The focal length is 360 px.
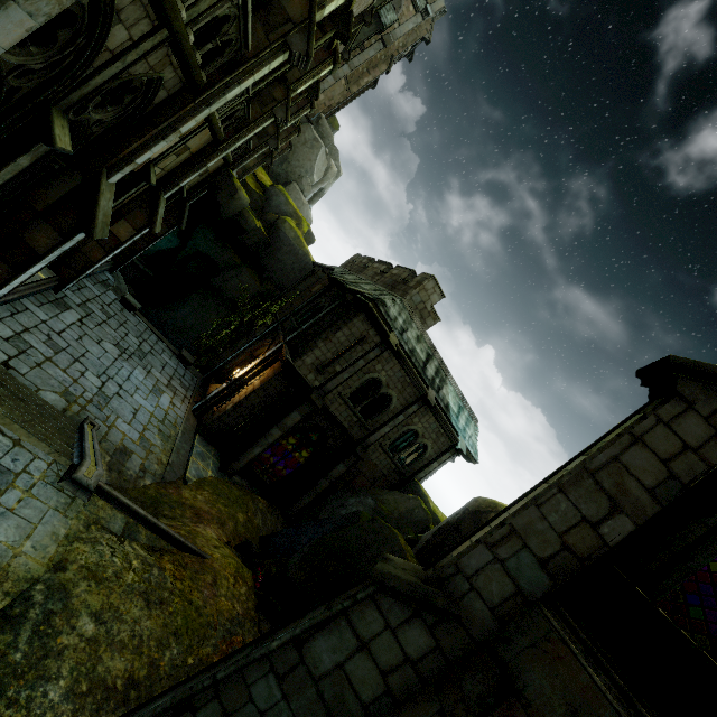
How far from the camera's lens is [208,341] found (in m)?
23.9

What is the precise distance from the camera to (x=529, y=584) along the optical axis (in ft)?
12.7

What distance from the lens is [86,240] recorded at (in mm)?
13586

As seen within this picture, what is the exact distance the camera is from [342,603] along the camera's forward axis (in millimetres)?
4098

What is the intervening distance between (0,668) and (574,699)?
6387 mm

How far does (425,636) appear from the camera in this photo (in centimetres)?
390

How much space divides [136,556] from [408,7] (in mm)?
43704

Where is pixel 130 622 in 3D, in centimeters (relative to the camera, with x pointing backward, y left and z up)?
(-589, 374, -433)

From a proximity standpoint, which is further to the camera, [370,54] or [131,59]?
[370,54]

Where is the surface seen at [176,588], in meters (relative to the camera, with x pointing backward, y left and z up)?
(-6.99, 3.55, -4.49)

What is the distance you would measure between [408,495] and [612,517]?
1422 centimetres

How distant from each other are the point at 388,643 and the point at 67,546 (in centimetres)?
566

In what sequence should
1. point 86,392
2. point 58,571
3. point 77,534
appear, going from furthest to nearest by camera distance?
point 86,392
point 77,534
point 58,571

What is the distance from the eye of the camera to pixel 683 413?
4062mm

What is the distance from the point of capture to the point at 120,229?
1381 cm

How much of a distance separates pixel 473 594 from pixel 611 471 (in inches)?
81.2

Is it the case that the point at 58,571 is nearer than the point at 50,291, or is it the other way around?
the point at 58,571

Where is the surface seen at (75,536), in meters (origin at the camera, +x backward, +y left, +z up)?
(-6.29, 4.96, -3.12)

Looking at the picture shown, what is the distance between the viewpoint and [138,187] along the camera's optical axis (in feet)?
37.8

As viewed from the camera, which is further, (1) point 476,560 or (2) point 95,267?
(2) point 95,267

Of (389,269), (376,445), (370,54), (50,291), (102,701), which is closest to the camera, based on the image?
(102,701)

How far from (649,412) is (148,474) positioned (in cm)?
1346

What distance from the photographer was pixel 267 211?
27297 millimetres
